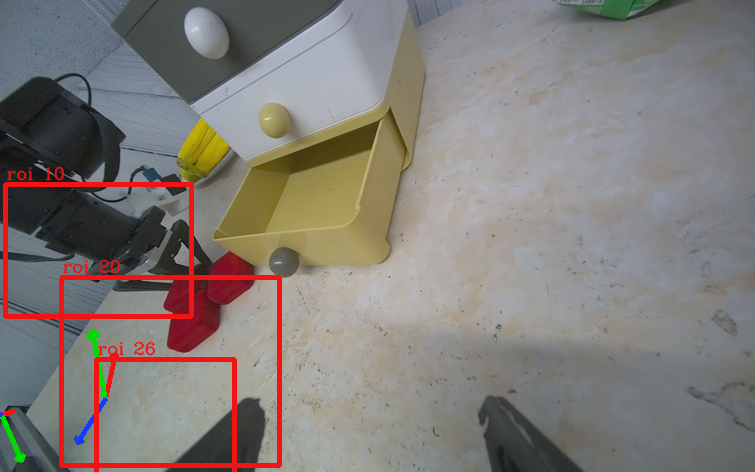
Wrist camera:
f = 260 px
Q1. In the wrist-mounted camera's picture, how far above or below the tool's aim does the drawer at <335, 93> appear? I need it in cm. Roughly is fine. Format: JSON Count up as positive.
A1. {"up_cm": 10}

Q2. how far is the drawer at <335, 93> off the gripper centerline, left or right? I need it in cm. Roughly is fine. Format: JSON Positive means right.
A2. {"right_cm": -4}

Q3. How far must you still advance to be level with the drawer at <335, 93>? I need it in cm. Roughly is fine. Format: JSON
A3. {"result_cm": 21}

